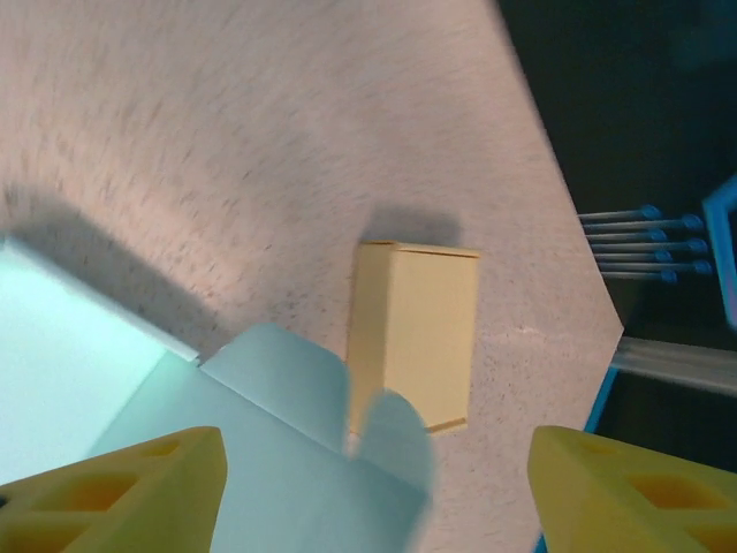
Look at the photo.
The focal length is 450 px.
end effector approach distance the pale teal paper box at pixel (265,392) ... 98 millimetres
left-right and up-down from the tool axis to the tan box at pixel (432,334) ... 47 millimetres to the right and 123 millimetres down
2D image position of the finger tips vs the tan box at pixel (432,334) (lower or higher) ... lower
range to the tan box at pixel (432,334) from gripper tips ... 268 millimetres
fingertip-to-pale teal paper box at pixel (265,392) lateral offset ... 51 millimetres to the left
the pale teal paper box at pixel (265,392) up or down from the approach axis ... down
